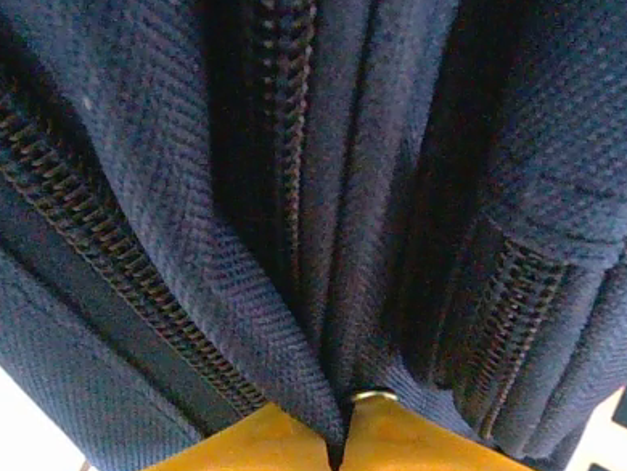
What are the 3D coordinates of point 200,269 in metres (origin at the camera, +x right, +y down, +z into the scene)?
(-0.012, 0.003, 0.066)

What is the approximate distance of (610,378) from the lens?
0.08 m

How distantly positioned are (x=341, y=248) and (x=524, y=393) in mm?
32

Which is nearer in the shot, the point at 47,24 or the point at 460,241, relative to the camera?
the point at 47,24

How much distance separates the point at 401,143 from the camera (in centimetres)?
6.6

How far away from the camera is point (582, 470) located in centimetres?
61.9

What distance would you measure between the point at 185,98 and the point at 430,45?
2.4 cm

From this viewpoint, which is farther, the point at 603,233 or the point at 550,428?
the point at 550,428

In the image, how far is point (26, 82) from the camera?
61 millimetres

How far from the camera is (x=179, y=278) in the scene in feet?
0.22

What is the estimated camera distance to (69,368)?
9.2 centimetres

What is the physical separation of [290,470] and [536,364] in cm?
3.2

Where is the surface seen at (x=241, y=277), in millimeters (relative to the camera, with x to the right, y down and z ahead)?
(-8, 4, 69)

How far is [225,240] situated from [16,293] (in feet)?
0.10

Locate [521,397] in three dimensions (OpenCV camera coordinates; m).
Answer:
(0.027, 0.021, 0.084)

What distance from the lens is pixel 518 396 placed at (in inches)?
3.31

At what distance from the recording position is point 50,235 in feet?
0.25

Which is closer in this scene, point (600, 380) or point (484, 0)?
point (484, 0)

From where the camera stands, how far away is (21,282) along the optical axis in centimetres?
7.9

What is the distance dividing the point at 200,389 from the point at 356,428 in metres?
0.03
